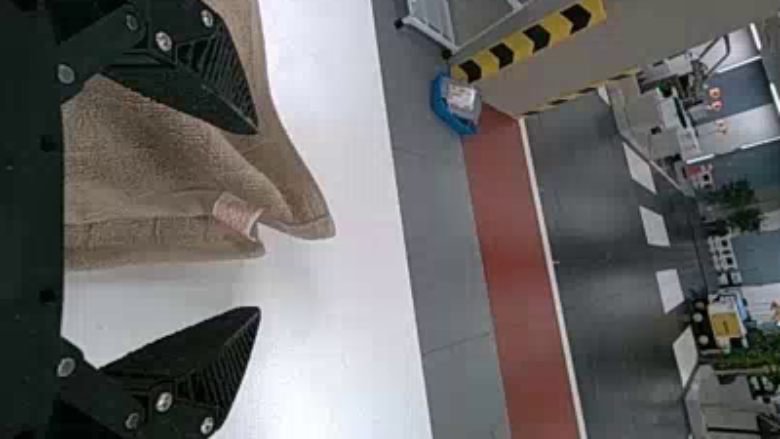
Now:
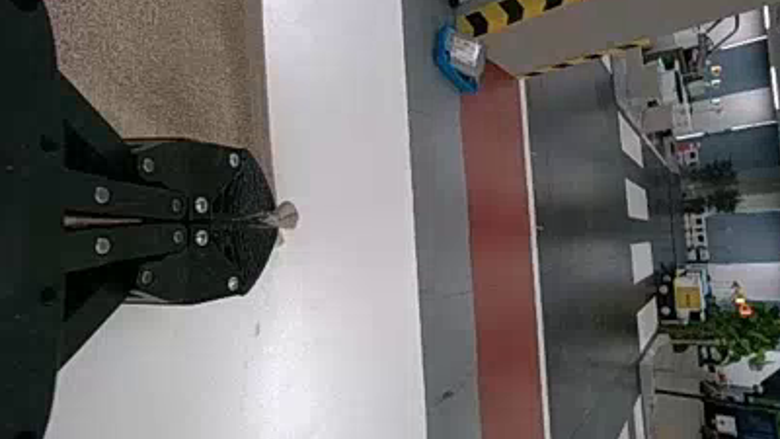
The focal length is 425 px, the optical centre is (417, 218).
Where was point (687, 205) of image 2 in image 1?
[709, 228]
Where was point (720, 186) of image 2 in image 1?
[740, 206]
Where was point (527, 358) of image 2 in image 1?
[560, 400]
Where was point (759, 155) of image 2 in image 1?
[774, 170]
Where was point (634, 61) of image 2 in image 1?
[630, 91]
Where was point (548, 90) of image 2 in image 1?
[548, 127]
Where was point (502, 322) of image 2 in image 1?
[528, 364]
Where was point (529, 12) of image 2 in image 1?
[519, 55]
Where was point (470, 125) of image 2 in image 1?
[474, 167]
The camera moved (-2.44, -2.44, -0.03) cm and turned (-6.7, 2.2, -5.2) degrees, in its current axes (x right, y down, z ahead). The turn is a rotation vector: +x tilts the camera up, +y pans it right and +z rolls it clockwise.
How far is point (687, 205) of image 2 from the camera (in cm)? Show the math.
Same point in image 1: (709, 228)
Lens distortion: small
With the camera's turn undone = (709, 228) rotated by (6.7, -2.2, 5.2) degrees = (686, 204)
Parallax in x = 686 - 687 = -1 px, too small to triangulate
Depth ≈ 1269.7 cm
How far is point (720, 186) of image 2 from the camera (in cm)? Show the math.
Same point in image 1: (740, 206)
Lens distortion: small
With the camera's turn undone = (740, 206) rotated by (6.7, -2.2, 5.2) degrees = (719, 185)
Parallax in x = 719 - 720 = -1 px, too small to triangulate
Depth ≈ 1220.7 cm
